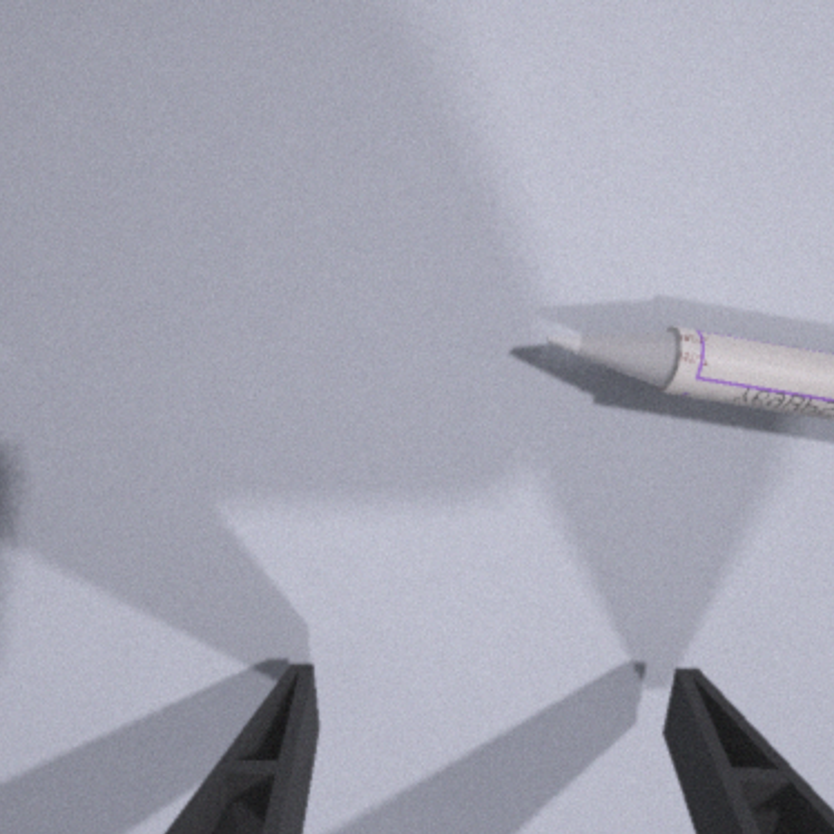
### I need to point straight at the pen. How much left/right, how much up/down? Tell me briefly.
Translate 3.6 cm to the right and 6.3 cm up.

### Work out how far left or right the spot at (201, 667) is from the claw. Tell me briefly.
About 5.3 cm to the left, I think.

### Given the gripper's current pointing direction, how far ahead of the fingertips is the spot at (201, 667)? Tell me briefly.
0.6 cm in the pointing direction.

